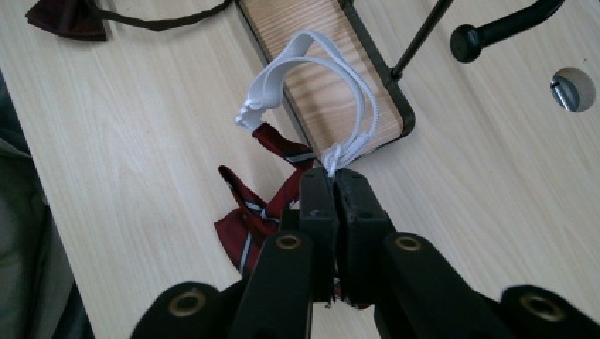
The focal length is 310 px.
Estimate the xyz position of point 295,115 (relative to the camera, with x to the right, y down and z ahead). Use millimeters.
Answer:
(-3, -49, 271)

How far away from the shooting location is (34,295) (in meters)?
0.314

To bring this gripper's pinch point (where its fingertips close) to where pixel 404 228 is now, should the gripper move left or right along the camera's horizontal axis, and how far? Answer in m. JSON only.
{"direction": "right", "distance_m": 0.090}

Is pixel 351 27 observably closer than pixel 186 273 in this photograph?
No

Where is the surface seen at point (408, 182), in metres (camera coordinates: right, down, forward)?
(0.105, 0.012, 0.295)

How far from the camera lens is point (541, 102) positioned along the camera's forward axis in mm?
316

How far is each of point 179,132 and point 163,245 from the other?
103 millimetres

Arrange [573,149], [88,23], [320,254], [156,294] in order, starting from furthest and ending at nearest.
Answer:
[573,149] → [88,23] → [156,294] → [320,254]

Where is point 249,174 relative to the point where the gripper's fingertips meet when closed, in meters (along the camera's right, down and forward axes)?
(-0.054, -0.005, 0.172)

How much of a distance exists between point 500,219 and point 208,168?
282 millimetres

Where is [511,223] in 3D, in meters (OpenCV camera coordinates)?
(0.206, 0.052, 0.295)

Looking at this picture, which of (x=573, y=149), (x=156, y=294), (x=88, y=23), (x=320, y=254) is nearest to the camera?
(x=320, y=254)

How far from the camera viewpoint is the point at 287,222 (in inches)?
3.41

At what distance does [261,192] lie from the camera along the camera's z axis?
0.926 feet

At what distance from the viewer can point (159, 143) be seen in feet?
0.925

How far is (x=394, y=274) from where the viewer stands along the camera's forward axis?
0.212ft

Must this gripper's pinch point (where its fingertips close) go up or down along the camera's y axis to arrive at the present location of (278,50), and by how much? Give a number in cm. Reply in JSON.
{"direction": "up", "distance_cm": 12.3}

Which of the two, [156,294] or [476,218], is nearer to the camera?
[156,294]

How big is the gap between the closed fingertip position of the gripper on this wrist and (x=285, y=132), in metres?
0.186

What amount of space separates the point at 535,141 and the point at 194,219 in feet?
1.126

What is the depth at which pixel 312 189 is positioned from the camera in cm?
9.1

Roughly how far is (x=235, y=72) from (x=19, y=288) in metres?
0.299

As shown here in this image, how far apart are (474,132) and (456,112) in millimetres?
27

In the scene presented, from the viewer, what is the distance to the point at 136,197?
27.3 cm

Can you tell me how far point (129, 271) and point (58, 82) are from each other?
7.40 inches

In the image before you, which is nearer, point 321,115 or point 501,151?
point 321,115

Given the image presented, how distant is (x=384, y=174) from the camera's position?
294 mm
